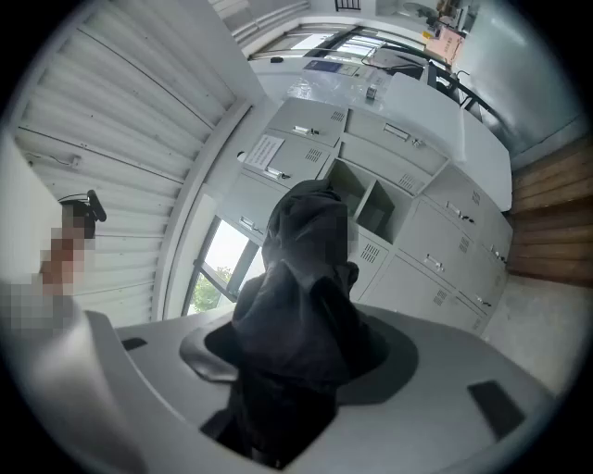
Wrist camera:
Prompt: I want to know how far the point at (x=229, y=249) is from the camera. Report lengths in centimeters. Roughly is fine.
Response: 159 cm

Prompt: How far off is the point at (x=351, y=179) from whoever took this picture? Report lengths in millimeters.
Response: 769 mm

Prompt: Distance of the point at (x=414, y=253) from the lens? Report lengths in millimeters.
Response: 508 mm

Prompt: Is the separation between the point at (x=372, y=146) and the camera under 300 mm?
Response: no

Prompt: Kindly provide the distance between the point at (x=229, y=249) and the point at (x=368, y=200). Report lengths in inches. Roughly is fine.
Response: 61 in

